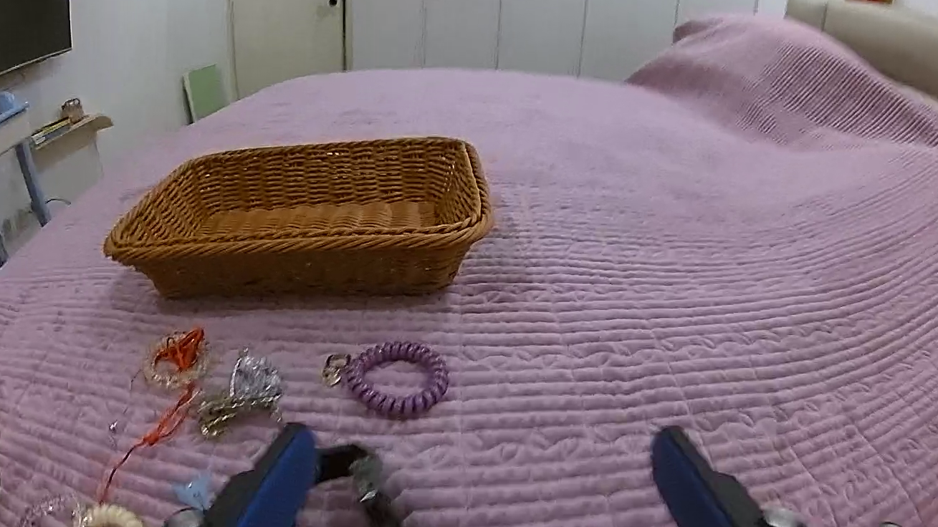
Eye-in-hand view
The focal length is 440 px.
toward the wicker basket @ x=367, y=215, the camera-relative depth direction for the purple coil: farther
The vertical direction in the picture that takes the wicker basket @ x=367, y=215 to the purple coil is down.
